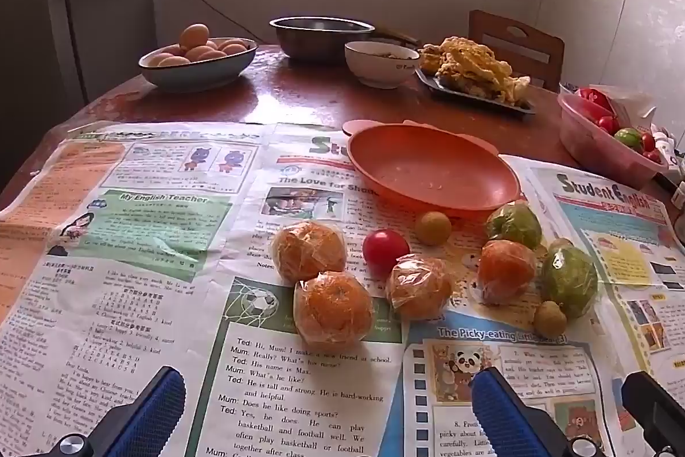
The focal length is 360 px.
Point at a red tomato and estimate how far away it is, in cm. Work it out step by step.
Pixel: (382, 248)
Opposite edges: (369, 264), (398, 233)
Apparent size = √((398 - 369)² + (264 - 233)²) = 42 px
Actual size ≈ 2.7 cm
Distance = focal length × actual size / apparent size = 360 × 2.7 / 42 = 23.1 cm
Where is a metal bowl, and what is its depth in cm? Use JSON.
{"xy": [305, 38], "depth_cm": 48.3}
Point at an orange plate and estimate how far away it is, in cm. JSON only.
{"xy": [423, 167], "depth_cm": 31.6}
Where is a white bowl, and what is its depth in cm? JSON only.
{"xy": [382, 66], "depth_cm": 43.1}
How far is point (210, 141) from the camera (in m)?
0.325
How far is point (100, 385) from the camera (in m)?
0.162
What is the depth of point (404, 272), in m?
0.194
